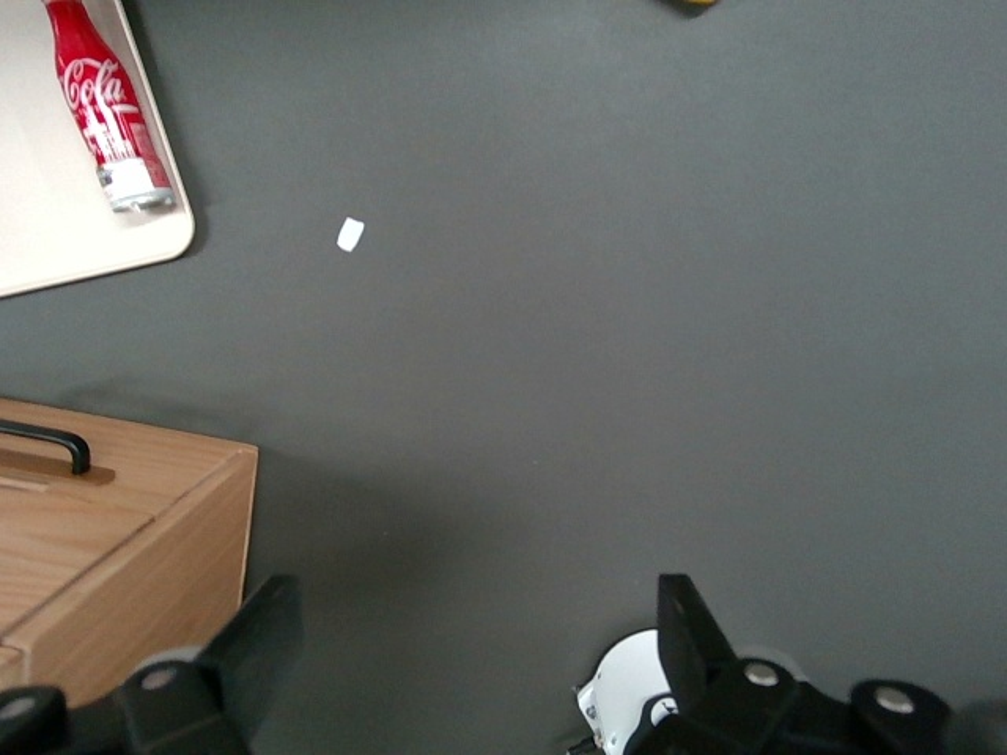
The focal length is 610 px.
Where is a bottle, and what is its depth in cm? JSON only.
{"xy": [107, 107], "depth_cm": 50.3}
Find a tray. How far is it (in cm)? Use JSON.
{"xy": [47, 206], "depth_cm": 55.3}
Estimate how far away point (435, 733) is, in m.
0.700
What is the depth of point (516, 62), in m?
0.534
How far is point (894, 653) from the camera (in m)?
0.688
